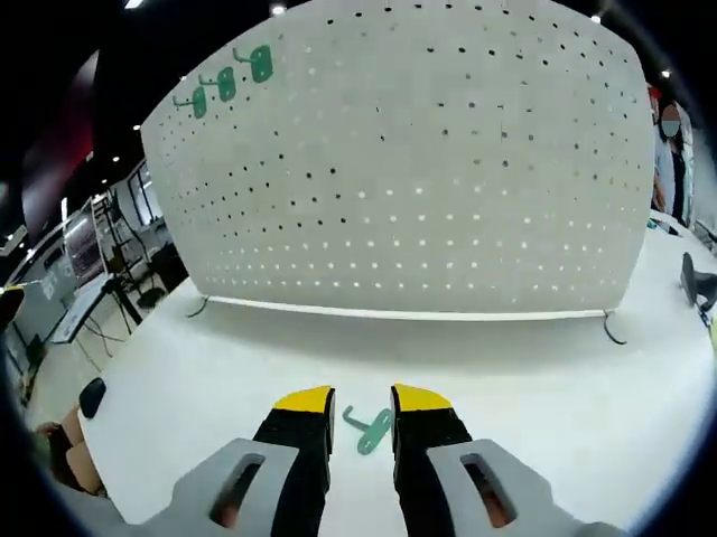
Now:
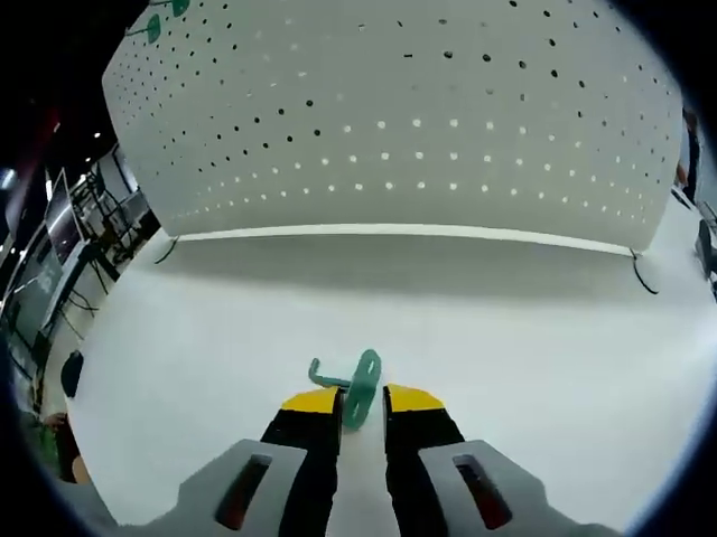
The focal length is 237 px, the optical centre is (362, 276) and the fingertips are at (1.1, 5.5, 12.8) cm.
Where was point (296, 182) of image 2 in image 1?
[321, 259]
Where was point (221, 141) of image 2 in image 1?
[258, 214]
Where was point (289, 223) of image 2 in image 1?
[310, 301]
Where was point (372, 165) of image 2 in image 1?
[385, 249]
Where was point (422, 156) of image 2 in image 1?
[425, 244]
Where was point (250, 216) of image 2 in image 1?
[277, 282]
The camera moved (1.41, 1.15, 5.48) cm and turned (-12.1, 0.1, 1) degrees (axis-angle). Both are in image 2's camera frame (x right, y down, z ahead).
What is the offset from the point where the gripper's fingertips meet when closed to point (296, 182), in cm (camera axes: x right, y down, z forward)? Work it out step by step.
In image 1: (321, 259)
Lens distortion: too large to triangulate
Estimated depth ≈ 20.0 cm
Right of the camera ≈ -6.1 cm
Down from the camera ≈ -8.6 cm
From the fingertips = (right, down, depth) − fingertips = (-6.1, -8.6, 20.0) − (1.1, 5.5, 12.8) = (-7.2, -14.1, 7.2) cm
If I closed now, would that point be between the fingertips? no
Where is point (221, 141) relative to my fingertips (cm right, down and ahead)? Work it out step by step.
In image 1: (258, 214)
Lens distortion: too large to triangulate
Estimated depth ≈ 17.4 cm
Right of the camera ≈ -13.9 cm
Down from the camera ≈ -13.3 cm
From the fingertips = (right, down, depth) − fingertips = (-13.9, -13.3, 17.4) − (1.1, 5.5, 12.8) = (-15.0, -18.8, 4.6) cm
If I closed now, would that point be between the fingertips? no
